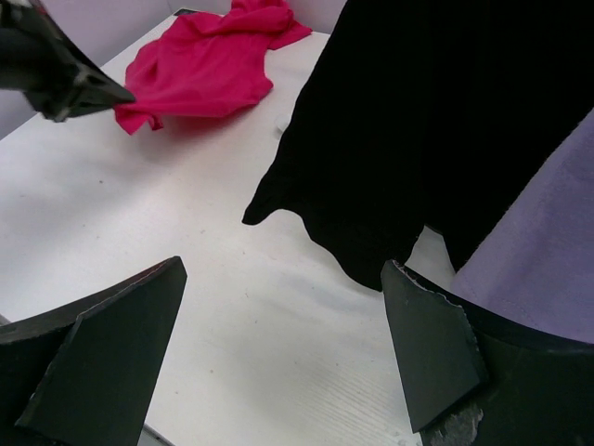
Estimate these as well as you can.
How far must the arm move sideways so the gripper is aligned with the lavender garment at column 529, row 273 in centimeters?
right 10.9 centimetres
